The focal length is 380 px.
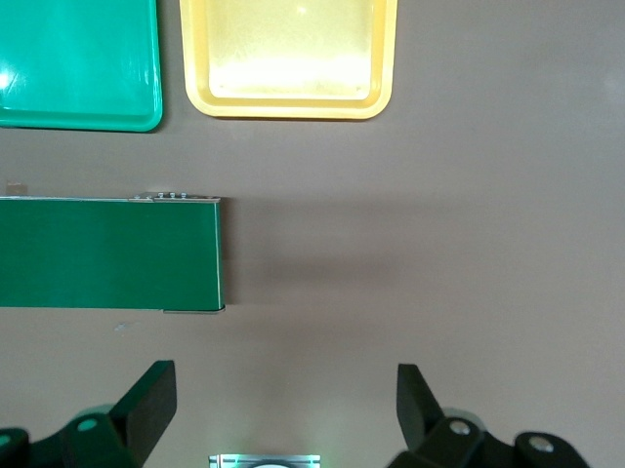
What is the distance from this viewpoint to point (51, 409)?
63.6cm

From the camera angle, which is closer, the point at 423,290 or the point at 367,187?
the point at 367,187

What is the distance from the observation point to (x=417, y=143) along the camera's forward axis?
52.9 centimetres

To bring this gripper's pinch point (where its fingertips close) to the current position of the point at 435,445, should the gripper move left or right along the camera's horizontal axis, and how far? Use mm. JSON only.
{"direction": "right", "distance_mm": 42}

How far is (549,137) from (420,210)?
205 mm

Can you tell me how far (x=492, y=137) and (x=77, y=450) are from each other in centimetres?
56.7

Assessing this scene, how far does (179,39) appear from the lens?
490 millimetres

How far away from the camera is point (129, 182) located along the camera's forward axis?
0.54 meters

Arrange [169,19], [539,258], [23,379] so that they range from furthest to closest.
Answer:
[23,379] > [539,258] > [169,19]

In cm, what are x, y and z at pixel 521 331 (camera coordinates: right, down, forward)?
(33.6, 15.5, 60.9)

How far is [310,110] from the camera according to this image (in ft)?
1.63

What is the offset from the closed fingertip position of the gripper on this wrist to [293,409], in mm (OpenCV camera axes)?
(-26, 239, 479)

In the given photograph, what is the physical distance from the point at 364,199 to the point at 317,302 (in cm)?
17.6

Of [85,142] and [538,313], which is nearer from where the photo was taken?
[85,142]

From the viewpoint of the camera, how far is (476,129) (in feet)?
1.72

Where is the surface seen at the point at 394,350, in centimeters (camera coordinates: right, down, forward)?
(12.9, 18.8, 61.5)

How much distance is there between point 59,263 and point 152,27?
33.0cm

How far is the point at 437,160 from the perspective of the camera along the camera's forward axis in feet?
1.76

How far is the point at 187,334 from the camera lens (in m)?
0.60

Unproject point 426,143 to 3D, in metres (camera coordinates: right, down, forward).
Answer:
(0.156, -0.129, 0.529)

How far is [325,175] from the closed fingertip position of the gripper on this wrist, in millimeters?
403

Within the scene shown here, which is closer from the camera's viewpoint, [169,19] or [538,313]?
[169,19]

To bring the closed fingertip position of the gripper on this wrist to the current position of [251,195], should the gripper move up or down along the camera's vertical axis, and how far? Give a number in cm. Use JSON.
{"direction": "up", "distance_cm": 11.7}

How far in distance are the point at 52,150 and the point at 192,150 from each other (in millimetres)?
198

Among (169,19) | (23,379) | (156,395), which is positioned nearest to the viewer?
(156,395)

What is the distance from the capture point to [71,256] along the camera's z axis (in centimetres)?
49.3

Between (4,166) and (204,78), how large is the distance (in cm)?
31.4
